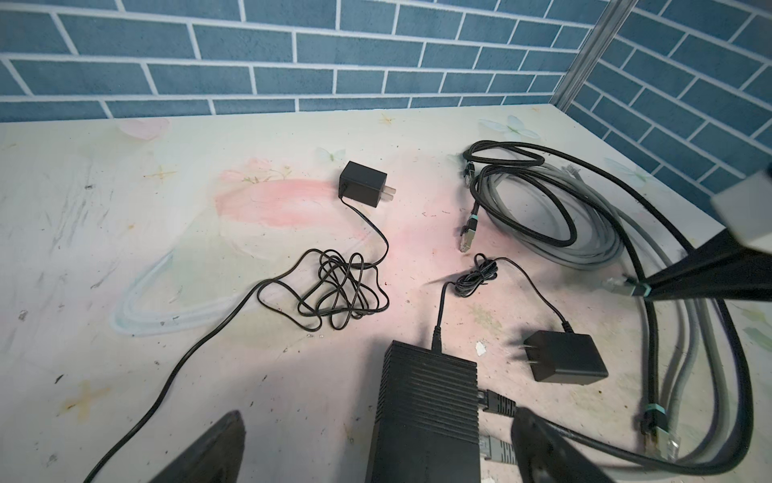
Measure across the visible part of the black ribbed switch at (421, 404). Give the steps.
Actual span ≈ 7.0 cm
Opposite edges: (376, 404), (477, 404)
Apparent span = 477 - 376 = 101 px
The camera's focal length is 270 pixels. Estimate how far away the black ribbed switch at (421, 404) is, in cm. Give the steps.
Depth = focal length × actual span / apparent span = 270 × 7.0 / 101 = 18.7 cm
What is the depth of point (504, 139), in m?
0.490
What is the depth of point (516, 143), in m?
0.448
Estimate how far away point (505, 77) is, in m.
0.570
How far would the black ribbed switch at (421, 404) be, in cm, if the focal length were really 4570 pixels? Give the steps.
Depth = focal length × actual span / apparent span = 4570 × 7.0 / 101 = 316.7 cm
